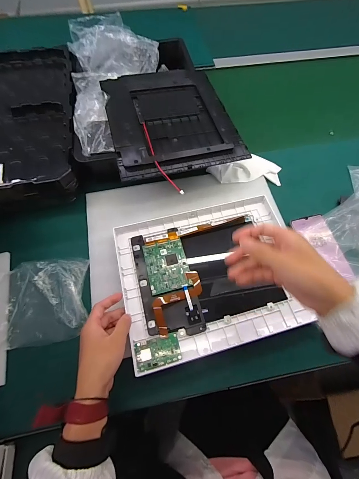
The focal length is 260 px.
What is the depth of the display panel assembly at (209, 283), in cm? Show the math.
Endpoints: (133, 372), (316, 316)
Real size ≈ 32.7 cm
Size in the image = √((316 - 133)² + (372 - 316)²) = 191 px
Distance = focal length · real size / size in the image = 260 · 32.7 / 191 = 44.5 cm
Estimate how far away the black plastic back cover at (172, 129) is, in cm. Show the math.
Endpoints: (119, 175), (248, 149)
Real size ≈ 26.6 cm
Size in the image = √((248 - 119)² + (175 - 149)²) = 132 px
Distance = focal length · real size / size in the image = 260 · 26.6 / 132 = 52.4 cm
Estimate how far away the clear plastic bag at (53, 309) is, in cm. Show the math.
Endpoints: (46, 260), (46, 345)
Real size ≈ 13.9 cm
Size in the image = 345 - 260 = 85 px
Distance = focal length · real size / size in the image = 260 · 13.9 / 85 = 42.5 cm
